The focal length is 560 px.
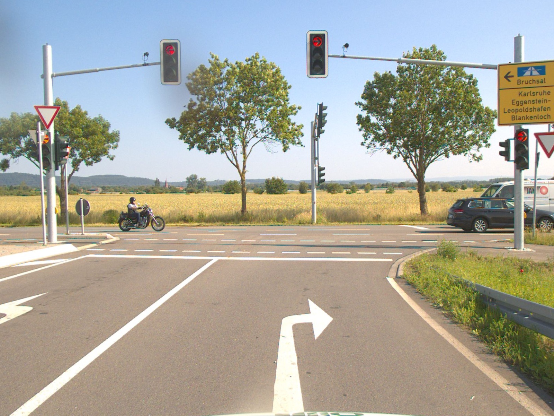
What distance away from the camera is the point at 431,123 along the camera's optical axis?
4428 centimetres

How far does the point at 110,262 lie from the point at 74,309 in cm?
538

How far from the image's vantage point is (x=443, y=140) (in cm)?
4224

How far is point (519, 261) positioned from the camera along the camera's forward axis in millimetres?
13870

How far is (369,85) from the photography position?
43.3 m

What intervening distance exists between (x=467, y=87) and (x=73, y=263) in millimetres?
35294

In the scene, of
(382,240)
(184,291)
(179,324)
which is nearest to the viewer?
(179,324)

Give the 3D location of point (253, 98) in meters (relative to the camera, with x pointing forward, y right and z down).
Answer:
(43.86, -1.79, -8.17)

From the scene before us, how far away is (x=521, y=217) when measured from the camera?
23.6 metres

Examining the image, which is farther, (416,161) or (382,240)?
(416,161)

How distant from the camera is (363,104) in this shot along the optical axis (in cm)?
4615

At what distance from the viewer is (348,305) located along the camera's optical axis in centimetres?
806

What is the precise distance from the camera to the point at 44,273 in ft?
35.9

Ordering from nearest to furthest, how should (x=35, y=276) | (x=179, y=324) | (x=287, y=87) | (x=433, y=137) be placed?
(x=179, y=324), (x=35, y=276), (x=287, y=87), (x=433, y=137)

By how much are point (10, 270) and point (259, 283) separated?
17.1 feet

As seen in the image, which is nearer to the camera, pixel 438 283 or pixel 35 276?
pixel 438 283

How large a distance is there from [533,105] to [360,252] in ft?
22.0

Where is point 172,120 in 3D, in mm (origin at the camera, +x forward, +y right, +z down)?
(41557, -7732, -6153)

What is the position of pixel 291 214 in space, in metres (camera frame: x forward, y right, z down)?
(44.01, 1.14, 0.45)

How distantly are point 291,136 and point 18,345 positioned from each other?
39.1 metres

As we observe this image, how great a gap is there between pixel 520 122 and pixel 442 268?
8.72 m

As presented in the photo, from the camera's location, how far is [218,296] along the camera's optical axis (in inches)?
340

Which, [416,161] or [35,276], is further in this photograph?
[416,161]
